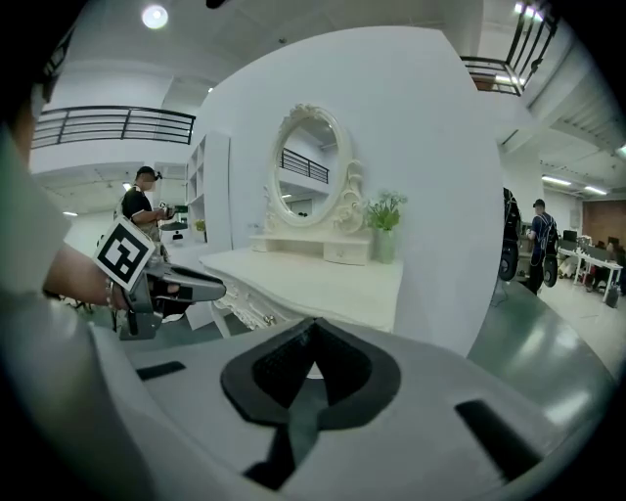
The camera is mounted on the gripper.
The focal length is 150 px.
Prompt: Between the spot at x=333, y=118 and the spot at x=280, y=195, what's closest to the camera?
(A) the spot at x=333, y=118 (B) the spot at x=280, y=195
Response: (A)

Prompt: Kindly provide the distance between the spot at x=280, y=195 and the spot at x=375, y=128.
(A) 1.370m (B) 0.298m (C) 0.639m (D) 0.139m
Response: (C)

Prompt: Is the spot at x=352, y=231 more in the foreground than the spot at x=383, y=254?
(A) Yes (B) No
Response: (B)

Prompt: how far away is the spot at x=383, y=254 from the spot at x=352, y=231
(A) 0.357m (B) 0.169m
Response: (B)

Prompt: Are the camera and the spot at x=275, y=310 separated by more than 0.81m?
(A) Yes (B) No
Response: (B)

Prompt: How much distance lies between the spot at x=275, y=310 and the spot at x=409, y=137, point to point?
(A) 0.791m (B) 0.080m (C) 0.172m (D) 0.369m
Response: (A)

